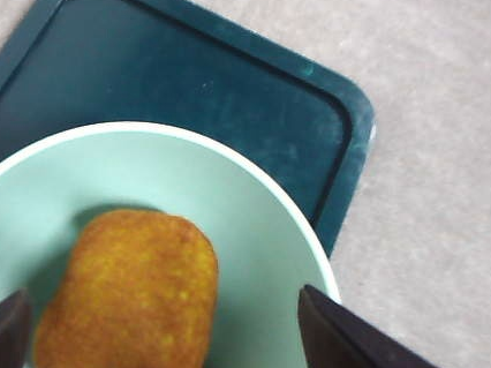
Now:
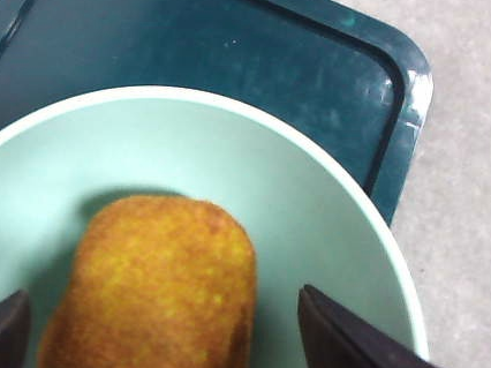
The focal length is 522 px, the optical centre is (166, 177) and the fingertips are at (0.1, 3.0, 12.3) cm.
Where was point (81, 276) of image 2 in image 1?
[74, 272]
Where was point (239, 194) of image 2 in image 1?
[207, 212]
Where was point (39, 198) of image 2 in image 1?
[40, 209]
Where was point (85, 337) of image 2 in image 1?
[75, 321]
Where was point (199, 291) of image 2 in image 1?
[169, 288]
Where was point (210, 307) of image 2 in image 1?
[177, 301]
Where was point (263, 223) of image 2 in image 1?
[226, 236]
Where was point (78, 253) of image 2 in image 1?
[72, 254]
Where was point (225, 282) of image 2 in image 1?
[191, 282]
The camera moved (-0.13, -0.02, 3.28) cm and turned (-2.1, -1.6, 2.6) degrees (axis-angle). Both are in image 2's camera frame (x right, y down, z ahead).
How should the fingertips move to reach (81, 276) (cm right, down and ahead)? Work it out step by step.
Same point in image 1: (74, 272)
Lens distortion: small
Corrected for the turn = (74, 272) rotated by (2.1, 1.6, -2.6) degrees = (93, 256)
Parallax in y = 256 - 276 = -20 px
Pixels from centre = 256 - 177 = 79 px
Depth = (focal length * move down - pixels from centre * move ahead) / parallax = (522 * (-0.02) - 79 * 3.28) / (-20) = (-10.44 - 259.12) / (-20) = -269.56 / (-20) = 13.5 cm
Right of the camera = (x - centre x) * depth / focal length = (81 - 166) * 13.5 / 522 = -2.2 cm
Down from the camera = (y - centre y) * depth / focal length = (276 - 177) * 13.5 / 522 = 2.6 cm
From the fingertips = (right, down, depth) - fingertips = (-2.2, 2.6, 13.5) - (0.1, 3.0, 12.3) = (-2.3, -0.4, 1.2) cm
Would closing now pinch that exact spot? maybe
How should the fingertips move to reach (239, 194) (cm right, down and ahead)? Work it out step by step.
Same point in image 1: (207, 212)
Lens distortion: small
Corrected for the turn = (207, 212) rotated by (2.1, 1.6, -2.6) degrees = (223, 191)
Parallax in x = 223 - 239 = -16 px
Pixels from centre = 223 - 166 = 57 px
Depth = (focal length * move right - pixels from centre * move ahead) / parallax = (522 * (-0.13) - 57 * 3.28) / (-16) = (-67.86 - 186.96) / (-16) = -254.82 / (-16) = 15.9 cm
Right of the camera = (x - centre x) * depth / focal length = (239 - 166) * 15.9 / 522 = 2.2 cm
Down from the camera = (y - centre y) * depth / focal length = (194 - 177) * 15.9 / 522 = 0.5 cm
From the fingertips = (right, down, depth) - fingertips = (2.2, 0.5, 15.9) - (0.1, 3.0, 12.3) = (2.1, -2.5, 3.6) cm
Would closing now pinch that exact spot? no
